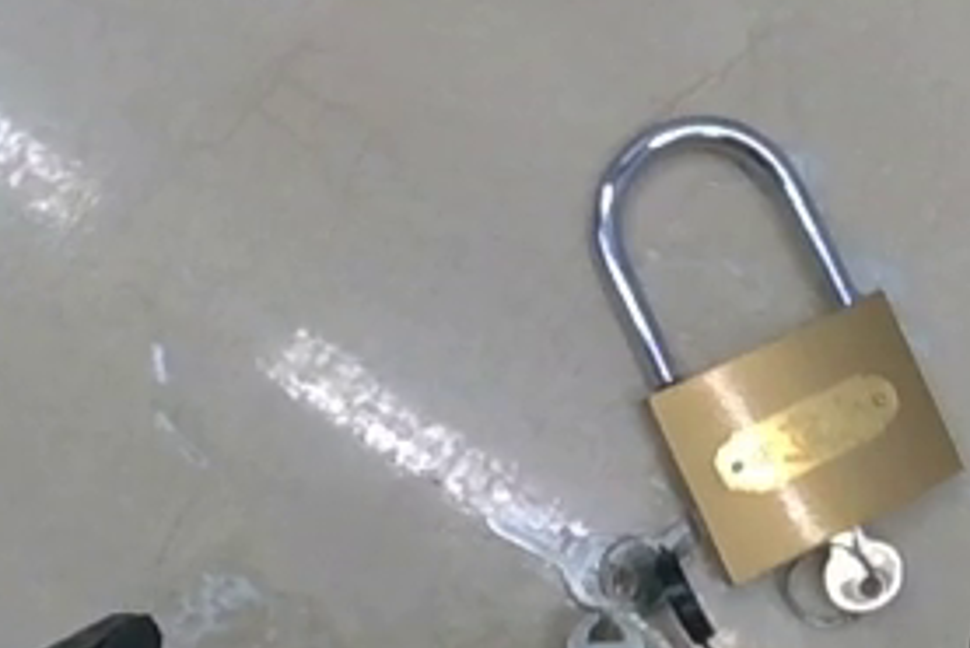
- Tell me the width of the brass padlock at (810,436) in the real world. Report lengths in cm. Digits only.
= 6.5
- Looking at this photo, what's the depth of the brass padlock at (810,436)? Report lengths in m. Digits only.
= 0.332
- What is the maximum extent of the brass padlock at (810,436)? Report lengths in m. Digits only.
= 0.133
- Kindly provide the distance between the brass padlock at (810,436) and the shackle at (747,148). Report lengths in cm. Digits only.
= 7.6
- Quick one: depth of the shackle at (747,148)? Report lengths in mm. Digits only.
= 349
